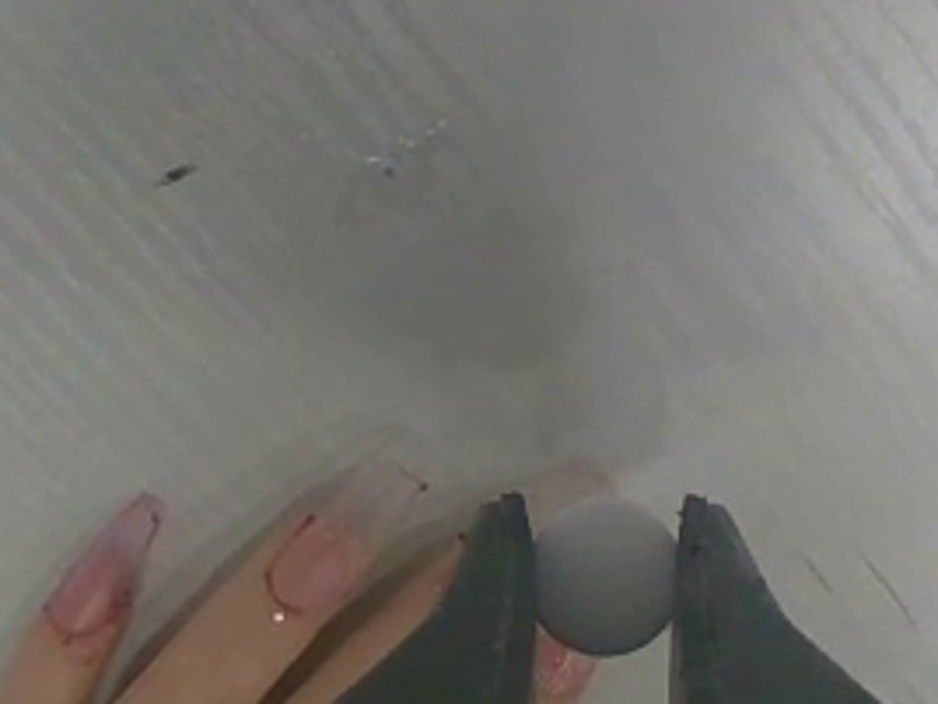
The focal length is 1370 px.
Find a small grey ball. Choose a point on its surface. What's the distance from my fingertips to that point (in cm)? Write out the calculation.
Where the fingertips would meet: at (614, 533), depth ~ 14.9 cm
Small grey ball: at (603, 555), depth ~ 13.6 cm
Ahead = object depth - fingertip depth = 13.6 - 14.9 = -1.3 cm
Right of the fingertips ~ -0.1 cm
Down from the fingertips ~ 0.1 cm
Distance = sqrt(ahead**2 + right**2 + down**2) = sqrt((-1.3)**2 + (-0.1)**2 + 0.1**2) = 1.3 cm
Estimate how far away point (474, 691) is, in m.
0.092
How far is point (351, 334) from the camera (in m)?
0.167
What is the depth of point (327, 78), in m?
0.153
